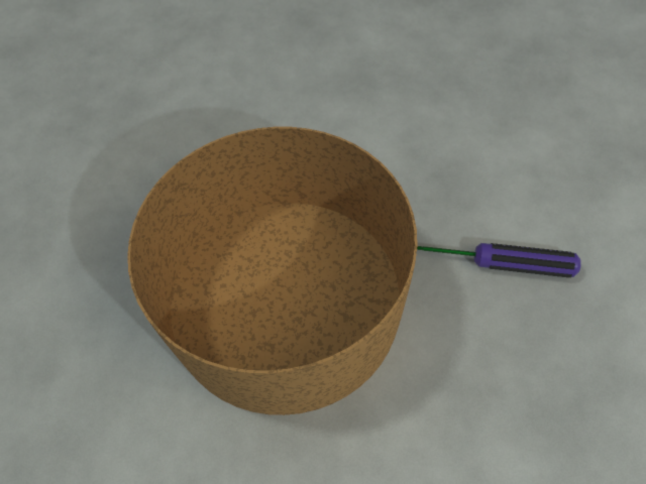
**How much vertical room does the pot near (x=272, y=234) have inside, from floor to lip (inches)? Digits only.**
3.2

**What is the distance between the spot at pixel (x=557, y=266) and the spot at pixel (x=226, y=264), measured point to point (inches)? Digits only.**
9.1

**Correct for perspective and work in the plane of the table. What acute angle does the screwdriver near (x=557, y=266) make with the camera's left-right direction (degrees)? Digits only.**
9

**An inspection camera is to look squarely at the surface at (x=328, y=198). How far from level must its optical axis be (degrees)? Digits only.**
3

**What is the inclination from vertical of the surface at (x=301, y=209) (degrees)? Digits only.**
89

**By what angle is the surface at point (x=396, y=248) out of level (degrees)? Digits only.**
87

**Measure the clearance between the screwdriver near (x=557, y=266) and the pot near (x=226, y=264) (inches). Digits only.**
0.6

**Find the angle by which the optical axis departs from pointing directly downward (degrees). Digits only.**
32

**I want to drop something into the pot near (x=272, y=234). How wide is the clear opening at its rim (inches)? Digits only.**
6.5

